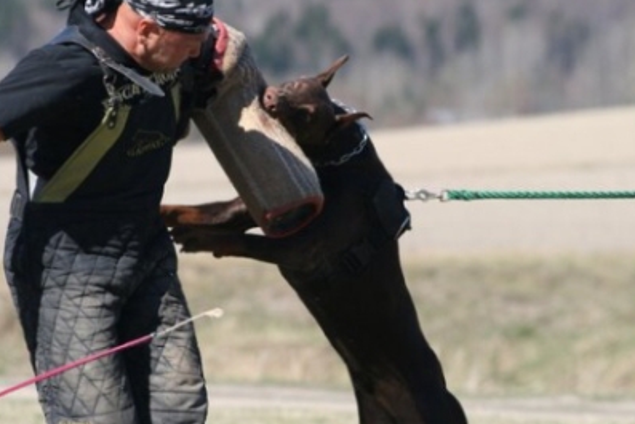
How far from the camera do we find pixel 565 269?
4359cm

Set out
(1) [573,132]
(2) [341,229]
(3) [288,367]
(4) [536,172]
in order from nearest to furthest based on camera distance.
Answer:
(2) [341,229] < (3) [288,367] < (4) [536,172] < (1) [573,132]

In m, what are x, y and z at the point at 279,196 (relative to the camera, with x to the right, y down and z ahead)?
(-0.13, -0.05, 13.22)

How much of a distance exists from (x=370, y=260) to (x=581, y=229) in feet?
123

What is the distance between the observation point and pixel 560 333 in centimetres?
3880

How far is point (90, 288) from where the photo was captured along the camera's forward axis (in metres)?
11.4

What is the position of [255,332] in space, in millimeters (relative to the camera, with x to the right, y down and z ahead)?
(-643, 1236, 39653)

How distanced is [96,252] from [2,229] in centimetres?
4370

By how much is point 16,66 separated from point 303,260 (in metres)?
3.11

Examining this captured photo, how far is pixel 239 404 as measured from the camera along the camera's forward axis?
2800 cm

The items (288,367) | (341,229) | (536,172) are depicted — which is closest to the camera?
(341,229)

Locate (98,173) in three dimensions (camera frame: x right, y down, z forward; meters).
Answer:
(-0.64, -0.11, 11.33)

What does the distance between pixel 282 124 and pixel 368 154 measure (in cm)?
78

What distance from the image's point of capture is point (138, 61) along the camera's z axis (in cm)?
1127

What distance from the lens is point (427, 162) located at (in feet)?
229

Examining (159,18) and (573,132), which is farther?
(573,132)

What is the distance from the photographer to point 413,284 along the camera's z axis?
142ft

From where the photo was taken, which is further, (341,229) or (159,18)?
(341,229)

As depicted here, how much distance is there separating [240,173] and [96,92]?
6.93ft

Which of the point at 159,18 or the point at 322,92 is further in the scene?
the point at 322,92

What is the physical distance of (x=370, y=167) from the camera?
14.3 meters

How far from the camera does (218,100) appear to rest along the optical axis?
503 inches

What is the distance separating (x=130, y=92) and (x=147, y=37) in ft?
0.55
